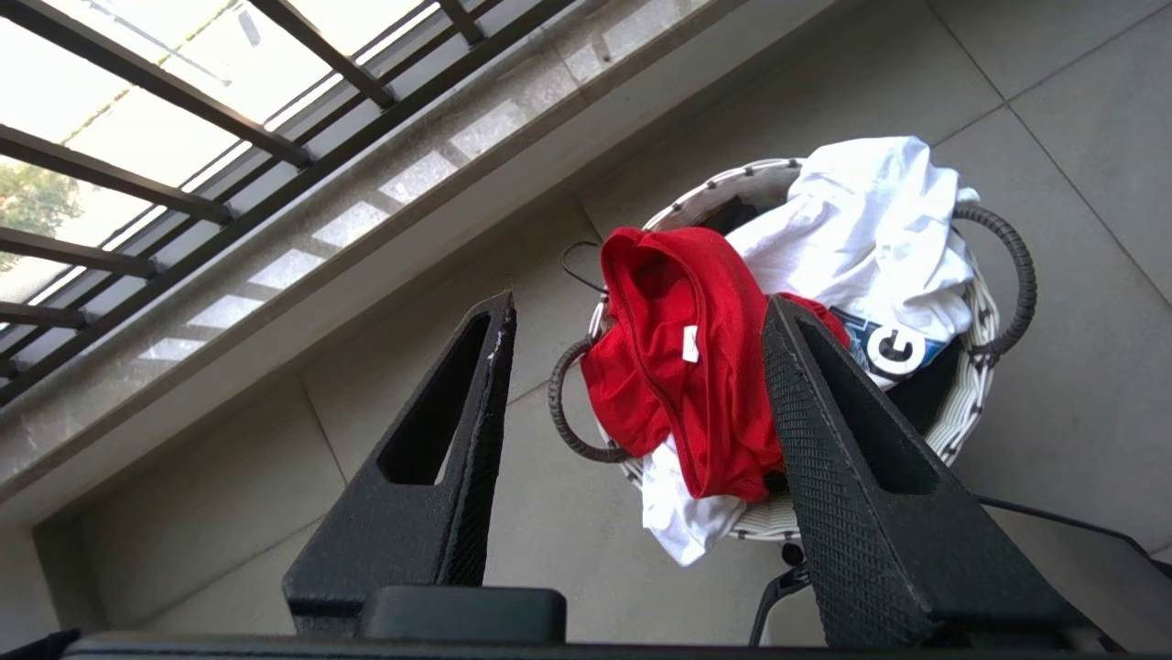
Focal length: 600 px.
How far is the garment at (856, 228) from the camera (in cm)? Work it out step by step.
Physical size ≈ 20.5 cm
Edge pixels: (801, 171), (958, 333)
Size in pixels = √((958 - 801)² + (333 - 171)²) = 226 px
Depth = focal length × physical size / size in pixels = 600 × 20.5 / 226 = 54.4 cm
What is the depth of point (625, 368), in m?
0.604
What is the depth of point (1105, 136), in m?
0.843
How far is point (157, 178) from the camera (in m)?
0.713
